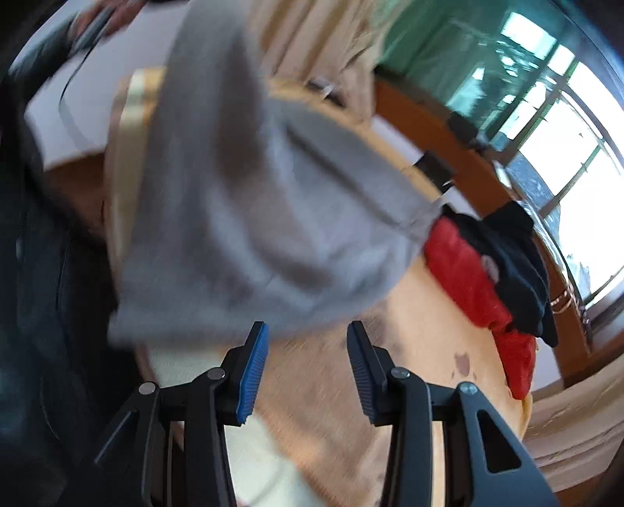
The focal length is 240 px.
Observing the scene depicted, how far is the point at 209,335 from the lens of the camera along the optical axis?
14.7 cm

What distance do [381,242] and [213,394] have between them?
249 mm

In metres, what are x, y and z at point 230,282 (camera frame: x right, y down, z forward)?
(-0.057, 0.013, 0.171)

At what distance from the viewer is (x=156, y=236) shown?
0.160m

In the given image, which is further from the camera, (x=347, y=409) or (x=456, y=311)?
(x=456, y=311)

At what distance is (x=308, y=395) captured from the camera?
0.152 meters

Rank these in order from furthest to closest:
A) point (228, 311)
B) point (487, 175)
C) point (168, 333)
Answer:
point (487, 175), point (228, 311), point (168, 333)

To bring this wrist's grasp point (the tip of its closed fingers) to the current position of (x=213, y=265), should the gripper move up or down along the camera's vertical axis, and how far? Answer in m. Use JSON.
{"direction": "up", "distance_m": 0.037}

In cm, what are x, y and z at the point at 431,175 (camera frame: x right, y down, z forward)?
(34.4, -24.8, 56.8)

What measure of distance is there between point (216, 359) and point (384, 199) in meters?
0.321

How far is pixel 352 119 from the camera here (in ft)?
2.085

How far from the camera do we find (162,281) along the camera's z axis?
0.149 metres

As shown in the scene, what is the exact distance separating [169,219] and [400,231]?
27.5 cm

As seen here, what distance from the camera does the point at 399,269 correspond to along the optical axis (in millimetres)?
257

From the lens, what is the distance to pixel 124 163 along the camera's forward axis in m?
0.205

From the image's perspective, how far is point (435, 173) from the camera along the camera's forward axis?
55.4cm

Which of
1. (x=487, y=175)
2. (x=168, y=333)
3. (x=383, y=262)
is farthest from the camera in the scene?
(x=487, y=175)

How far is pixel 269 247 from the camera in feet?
0.648

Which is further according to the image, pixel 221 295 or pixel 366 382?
pixel 221 295

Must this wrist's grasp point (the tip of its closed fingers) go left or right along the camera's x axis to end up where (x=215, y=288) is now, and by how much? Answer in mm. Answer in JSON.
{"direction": "left", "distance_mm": 69}

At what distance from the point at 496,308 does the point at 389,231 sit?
0.216m

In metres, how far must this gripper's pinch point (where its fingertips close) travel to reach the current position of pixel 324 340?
0.061

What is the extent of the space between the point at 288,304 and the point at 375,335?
0.288 feet

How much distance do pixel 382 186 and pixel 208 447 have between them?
1.356ft

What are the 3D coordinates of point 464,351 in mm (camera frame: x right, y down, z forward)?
(201, 111, 244)

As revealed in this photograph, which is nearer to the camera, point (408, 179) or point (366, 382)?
point (366, 382)

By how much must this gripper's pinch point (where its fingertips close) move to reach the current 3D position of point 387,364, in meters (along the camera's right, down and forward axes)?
(0.029, 0.001, -0.048)
